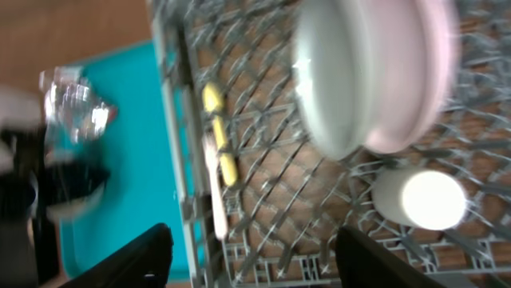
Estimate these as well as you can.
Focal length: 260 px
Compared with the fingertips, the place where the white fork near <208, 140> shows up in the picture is higher.
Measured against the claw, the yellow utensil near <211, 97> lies left.
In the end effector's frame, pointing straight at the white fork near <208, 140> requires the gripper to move down.
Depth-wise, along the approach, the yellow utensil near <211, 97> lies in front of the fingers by 0.319 m.
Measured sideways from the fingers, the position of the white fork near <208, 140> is 0.071 m to the left.
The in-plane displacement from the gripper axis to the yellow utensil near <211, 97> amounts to 0.066 m to the left and 0.031 m down.
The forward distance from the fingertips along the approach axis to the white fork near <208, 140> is 0.297 m.
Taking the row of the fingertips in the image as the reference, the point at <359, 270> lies below it.
